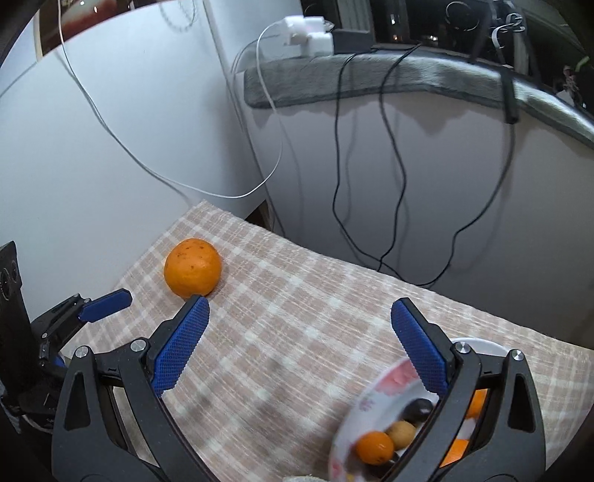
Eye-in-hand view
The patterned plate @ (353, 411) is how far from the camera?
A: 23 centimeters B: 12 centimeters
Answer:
B: 12 centimeters
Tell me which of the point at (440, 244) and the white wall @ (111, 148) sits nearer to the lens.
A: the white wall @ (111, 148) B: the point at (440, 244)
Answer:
A: the white wall @ (111, 148)
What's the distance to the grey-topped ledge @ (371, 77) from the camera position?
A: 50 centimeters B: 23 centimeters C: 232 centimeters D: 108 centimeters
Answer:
B: 23 centimeters
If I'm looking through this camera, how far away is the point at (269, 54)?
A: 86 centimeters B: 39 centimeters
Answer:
B: 39 centimeters
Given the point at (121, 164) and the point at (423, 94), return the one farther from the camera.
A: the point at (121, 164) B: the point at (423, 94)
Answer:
A: the point at (121, 164)
